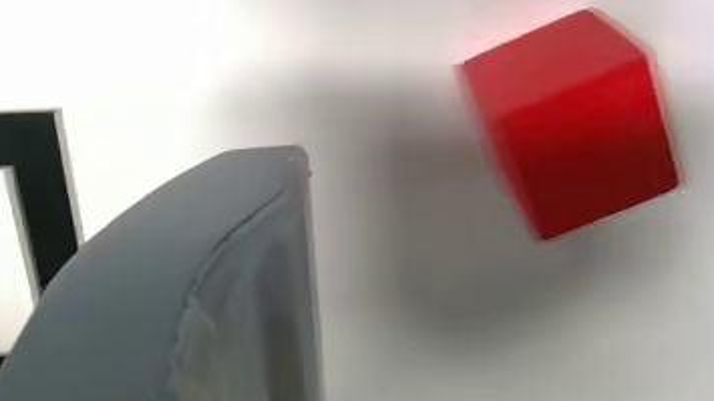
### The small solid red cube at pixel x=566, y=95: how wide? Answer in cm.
4.0 cm

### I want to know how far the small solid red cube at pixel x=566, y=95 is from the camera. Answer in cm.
18.5 cm

